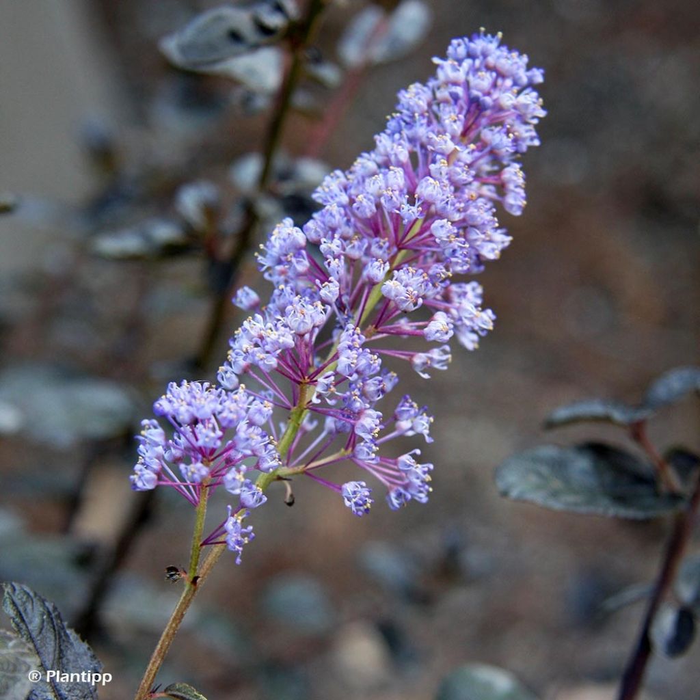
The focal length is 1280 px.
Operator: Need depth of point <295, 35> from the camera.
Robot: ~28.1 cm
Operator: The flower cluster located at <363, 301> is how far from the camera?
Robot: ~21.3 cm
Operator: Which is nearer in depth, the small flower located at <237, 532> or the leaf located at <585, 482>?
Robot: the small flower
Operator: Is it the case that point <206, 24> is closer to the camera than point <283, 350>? (Y/N)
Robot: N
Operator: how far is the green stem located at <197, 535> from point <295, 35> in real life
Robot: ~12.7 cm
